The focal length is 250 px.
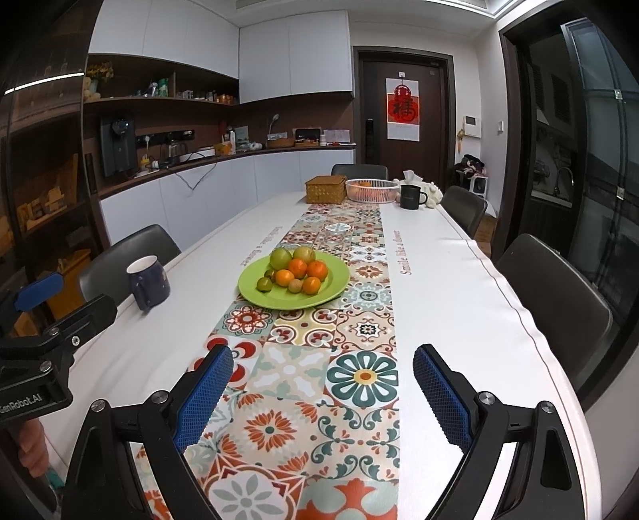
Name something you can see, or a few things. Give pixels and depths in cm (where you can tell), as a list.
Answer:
- green plate [336, 280]: 46.2 cm
- wicker box [326, 189]: 99.5 cm
- dark blue mug [149, 282]: 39.7 cm
- white wire basket [372, 189]
- black mug [411, 197]: 92.1 cm

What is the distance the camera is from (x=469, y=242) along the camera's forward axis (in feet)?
2.10

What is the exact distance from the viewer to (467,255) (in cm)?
57.5

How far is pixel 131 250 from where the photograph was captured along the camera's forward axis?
1.729 feet

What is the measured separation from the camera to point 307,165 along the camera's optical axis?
6.392 ft

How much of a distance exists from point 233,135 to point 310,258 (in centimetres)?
172.1

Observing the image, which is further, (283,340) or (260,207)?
(260,207)

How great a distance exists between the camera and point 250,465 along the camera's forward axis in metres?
0.19

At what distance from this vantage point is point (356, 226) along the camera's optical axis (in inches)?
30.03

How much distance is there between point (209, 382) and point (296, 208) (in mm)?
953

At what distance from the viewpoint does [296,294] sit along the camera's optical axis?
439mm

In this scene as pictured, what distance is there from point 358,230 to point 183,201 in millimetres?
1050

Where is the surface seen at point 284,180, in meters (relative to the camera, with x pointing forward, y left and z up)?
(2.040, 0.344, 0.834)

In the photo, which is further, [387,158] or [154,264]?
[387,158]

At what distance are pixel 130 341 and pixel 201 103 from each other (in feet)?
6.36

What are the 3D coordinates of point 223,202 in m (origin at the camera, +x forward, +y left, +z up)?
(1.587, 0.707, 0.514)

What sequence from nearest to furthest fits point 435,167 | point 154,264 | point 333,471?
point 333,471
point 154,264
point 435,167

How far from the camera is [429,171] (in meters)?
2.18
